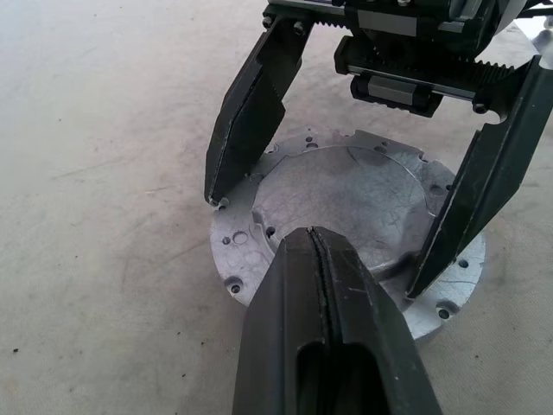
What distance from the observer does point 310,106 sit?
0.654ft

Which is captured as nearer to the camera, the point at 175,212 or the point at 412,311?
the point at 412,311

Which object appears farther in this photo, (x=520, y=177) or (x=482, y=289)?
(x=482, y=289)

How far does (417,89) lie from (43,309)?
16.5cm

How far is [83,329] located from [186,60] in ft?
0.649

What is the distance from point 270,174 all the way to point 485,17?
0.275 ft

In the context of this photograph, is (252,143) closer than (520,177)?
No

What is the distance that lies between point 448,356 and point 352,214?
5.4 centimetres

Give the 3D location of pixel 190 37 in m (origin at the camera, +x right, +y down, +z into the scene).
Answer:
(-0.068, -0.137, 0.269)

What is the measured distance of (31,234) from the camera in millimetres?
156

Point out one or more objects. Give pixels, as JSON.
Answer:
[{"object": "lid", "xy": [346, 233]}]

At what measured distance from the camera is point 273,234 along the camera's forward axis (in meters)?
0.120

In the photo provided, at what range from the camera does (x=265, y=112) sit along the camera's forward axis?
138 millimetres

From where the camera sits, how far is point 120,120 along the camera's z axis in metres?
0.207

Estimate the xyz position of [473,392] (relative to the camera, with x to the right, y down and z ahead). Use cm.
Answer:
(5.8, 5.3, 9.9)

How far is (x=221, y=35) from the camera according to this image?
0.269m

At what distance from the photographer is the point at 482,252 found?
0.360ft

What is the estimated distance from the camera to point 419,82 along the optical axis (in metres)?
0.123
